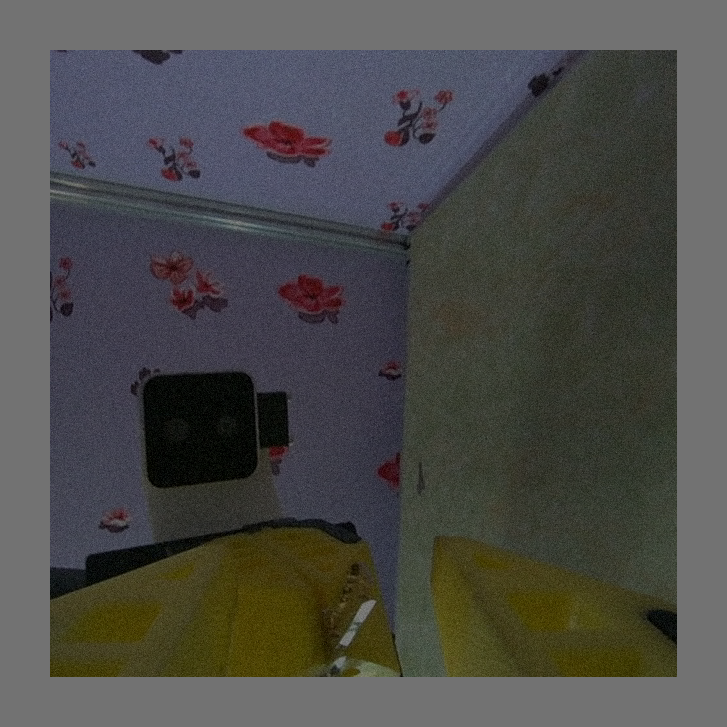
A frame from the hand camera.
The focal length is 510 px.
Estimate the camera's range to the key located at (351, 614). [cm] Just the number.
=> 10.8
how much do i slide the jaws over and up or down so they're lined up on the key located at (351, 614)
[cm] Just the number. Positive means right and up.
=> (0.4, -2.1)
